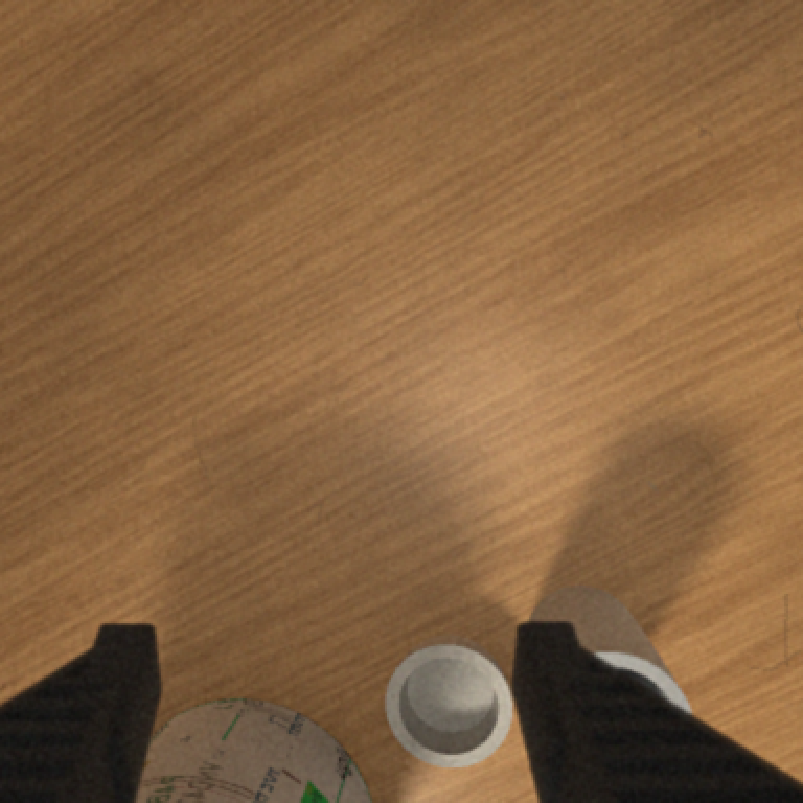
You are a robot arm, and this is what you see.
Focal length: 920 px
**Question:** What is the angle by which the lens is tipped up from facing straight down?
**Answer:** About 6°

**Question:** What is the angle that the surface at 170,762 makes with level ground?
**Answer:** About 90°

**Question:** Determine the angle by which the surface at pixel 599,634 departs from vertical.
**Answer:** About 1°

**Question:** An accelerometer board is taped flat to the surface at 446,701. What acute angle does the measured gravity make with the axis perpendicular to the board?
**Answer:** About 0°

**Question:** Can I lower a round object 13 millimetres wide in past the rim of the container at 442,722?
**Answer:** Yes

